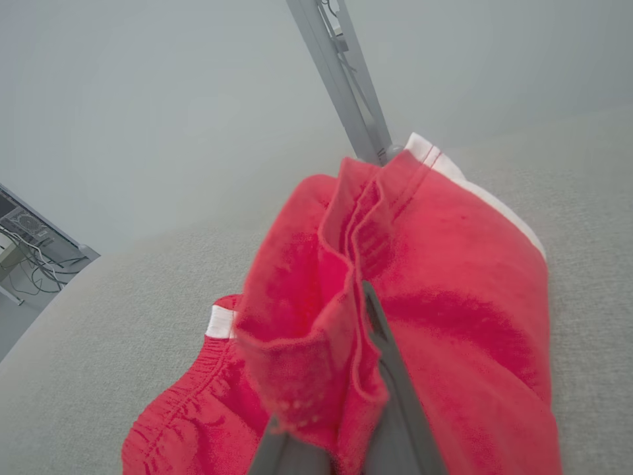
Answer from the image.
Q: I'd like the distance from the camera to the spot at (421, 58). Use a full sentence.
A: The estimated depth of the spot at (421, 58) from the camera is 49.0cm.
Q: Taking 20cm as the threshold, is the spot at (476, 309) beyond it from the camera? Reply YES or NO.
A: NO
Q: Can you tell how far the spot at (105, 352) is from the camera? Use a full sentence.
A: The camera is separated from the spot at (105, 352) by 31.0cm.
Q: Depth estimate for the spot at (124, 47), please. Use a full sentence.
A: The distance between the camera and the spot at (124, 47) comes out to 58.9cm.
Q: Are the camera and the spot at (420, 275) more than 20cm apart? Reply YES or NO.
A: NO
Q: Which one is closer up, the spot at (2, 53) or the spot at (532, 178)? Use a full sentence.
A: The spot at (2, 53) and the spot at (532, 178) differ in depth, and the closer of them is the spot at (532, 178).
